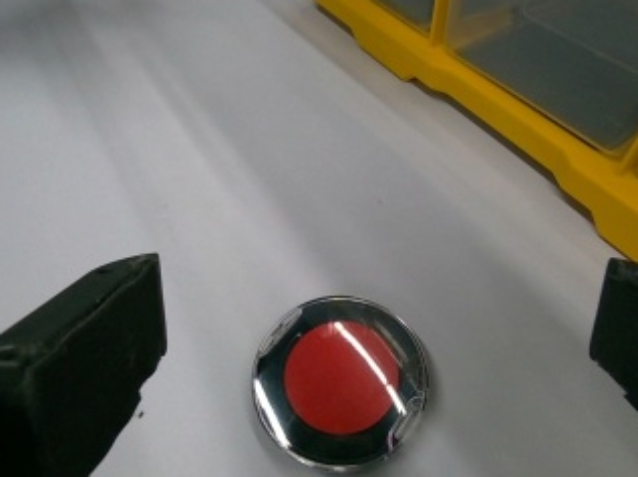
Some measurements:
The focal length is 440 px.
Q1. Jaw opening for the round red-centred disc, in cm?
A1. 4.1

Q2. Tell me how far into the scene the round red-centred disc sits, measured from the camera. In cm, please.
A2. 15.9

